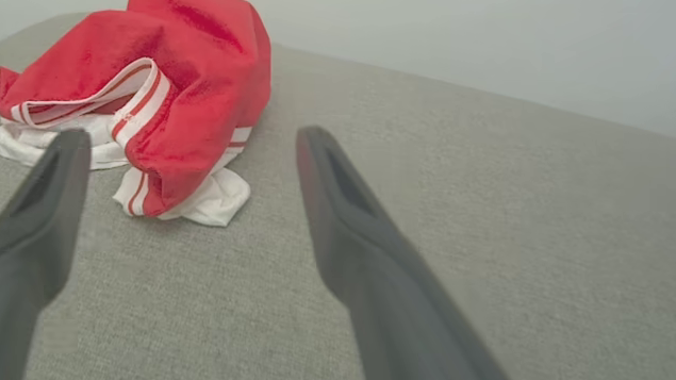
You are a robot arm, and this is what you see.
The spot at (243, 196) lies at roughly 12.1 inches from the camera.
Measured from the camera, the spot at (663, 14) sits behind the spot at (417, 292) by 24.4 inches.
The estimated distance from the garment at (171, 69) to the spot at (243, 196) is 3.4 inches.
